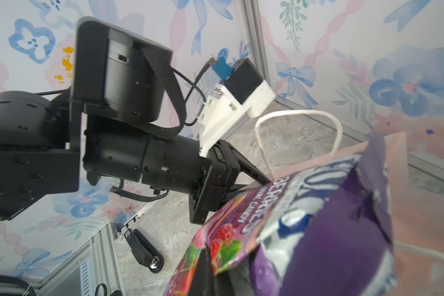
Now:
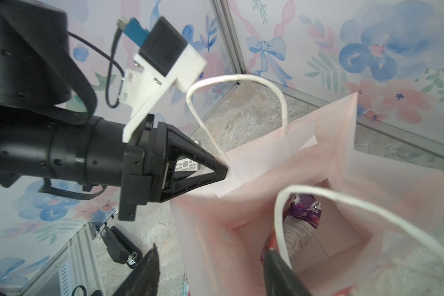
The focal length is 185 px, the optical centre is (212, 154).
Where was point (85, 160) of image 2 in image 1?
[169, 169]
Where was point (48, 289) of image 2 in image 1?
[68, 283]
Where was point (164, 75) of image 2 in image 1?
[241, 103]
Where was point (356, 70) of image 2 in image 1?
[385, 103]
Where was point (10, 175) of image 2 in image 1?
[98, 175]
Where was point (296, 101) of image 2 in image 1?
[321, 126]
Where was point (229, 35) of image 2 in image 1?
[259, 59]
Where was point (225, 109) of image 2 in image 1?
[250, 126]
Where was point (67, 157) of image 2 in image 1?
[155, 165]
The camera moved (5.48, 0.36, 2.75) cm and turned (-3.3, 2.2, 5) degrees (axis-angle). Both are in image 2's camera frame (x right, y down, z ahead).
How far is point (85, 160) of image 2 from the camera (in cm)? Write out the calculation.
Same point in image 1: (169, 169)
Lens distortion: small
Without the rotation = (169, 169) rotated by (3.3, -2.2, -5) degrees = (163, 162)
Parallax in x = 163 - 85 = 78 px
Pixels from centre = 163 - 212 = -49 px
Depth = (focal length * move right - pixels from centre * move ahead) / parallax = (185 * 5.48 - (-49) * 2.75) / 78 = (1013.8 - (-134.75)) / 78 = 1148.55 / 78 = 14.7 cm
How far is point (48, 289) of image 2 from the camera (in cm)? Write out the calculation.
Same point in image 1: (68, 283)
Lens distortion: small, but non-square pixels can throw off triangulation
Depth: about 55.0 cm
